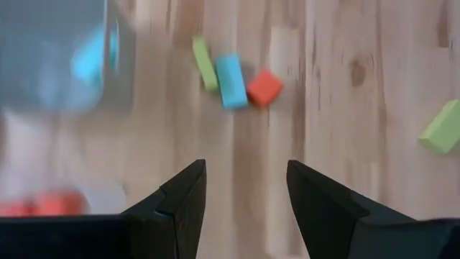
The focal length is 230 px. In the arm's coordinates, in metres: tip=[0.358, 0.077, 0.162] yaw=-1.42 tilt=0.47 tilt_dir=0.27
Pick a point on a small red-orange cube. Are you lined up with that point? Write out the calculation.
Small red-orange cube: at (56, 203)
Going straight down, the gripper lands at: (249, 165)
Offset right in the image: about -0.212 m
Offset up in the image: about -0.042 m
Image right, in the arm's axes = (cos(yaw), sin(yaw)) = (cos(-1.42), sin(-1.42)) = (0.150, -0.989)
Image up, in the arm's axes = (-sin(yaw), cos(yaw)) = (0.989, 0.150)
Move = offset right * image right + offset up * image up = -0.212 * (0.150, -0.989) + (-0.042) * (0.989, 0.150) = (-0.073, 0.203) m
Target = tip + move = (0.358, 0.077) + (-0.073, 0.203) = (0.285, 0.280) m
Distance to move = sqrt((-0.073)^2 + 0.203^2) = 0.216 m
Lined up (within 0.02 m)? 0.216 >= 0.02, so no
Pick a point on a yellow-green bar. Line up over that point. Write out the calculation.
Yellow-green bar: at (200, 50)
Going straight down, the gripper lands at: (249, 165)
Offset right in the image: about -0.056 m
Offset up in the image: about 0.133 m
Image right, in the arm's axes = (cos(yaw), sin(yaw)) = (cos(-1.42), sin(-1.42)) = (0.150, -0.989)
Image up, in the arm's axes = (-sin(yaw), cos(yaw)) = (0.989, 0.150)
Move = offset right * image right + offset up * image up = -0.056 * (0.150, -0.989) + 0.133 * (0.989, 0.150) = (0.123, 0.075) m
Target = tip + move = (0.358, 0.077) + (0.123, 0.075) = (0.481, 0.152) m
Distance to move = sqrt(0.123^2 + 0.075^2) = 0.144 m
Lined up before the move (within 0.02 m)? 0.144 >= 0.02, so no
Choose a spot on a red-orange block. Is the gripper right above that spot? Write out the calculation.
Red-orange block: at (266, 86)
Going straight down, the gripper lands at: (249, 165)
Offset right in the image: about 0.019 m
Offset up in the image: about 0.088 m
Image right, in the arm's axes = (cos(yaw), sin(yaw)) = (cos(-1.42), sin(-1.42)) = (0.150, -0.989)
Image up, in the arm's axes = (-sin(yaw), cos(yaw)) = (0.989, 0.150)
Move = offset right * image right + offset up * image up = 0.019 * (0.150, -0.989) + 0.088 * (0.989, 0.150) = (0.090, -0.006) m
Target = tip + move = (0.358, 0.077) + (0.090, -0.006) = (0.448, 0.071) m
Distance to move = sqrt(0.090^2 + (-0.006)^2) = 0.090 m
Lined up (within 0.02 m)? 0.090 >= 0.02, so no
